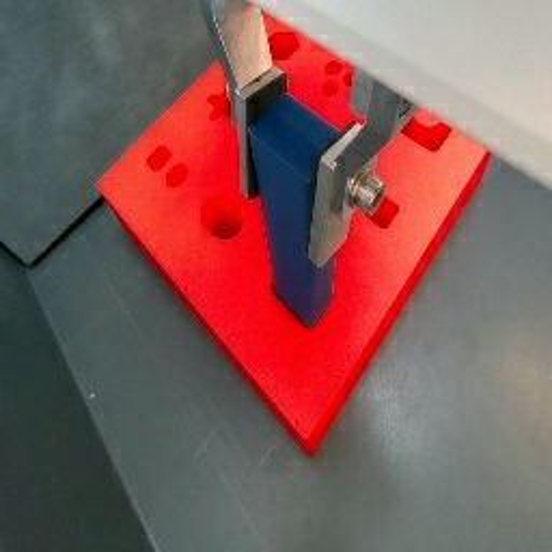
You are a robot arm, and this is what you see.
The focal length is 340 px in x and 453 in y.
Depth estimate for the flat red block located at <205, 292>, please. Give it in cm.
22.5 centimeters.

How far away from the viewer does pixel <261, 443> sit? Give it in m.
0.231 meters.

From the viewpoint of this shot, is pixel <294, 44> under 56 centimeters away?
Yes.

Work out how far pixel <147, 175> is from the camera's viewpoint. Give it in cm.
27.3 centimeters.

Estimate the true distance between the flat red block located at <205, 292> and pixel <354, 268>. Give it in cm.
9.7 centimeters.

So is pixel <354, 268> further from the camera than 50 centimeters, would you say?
No.

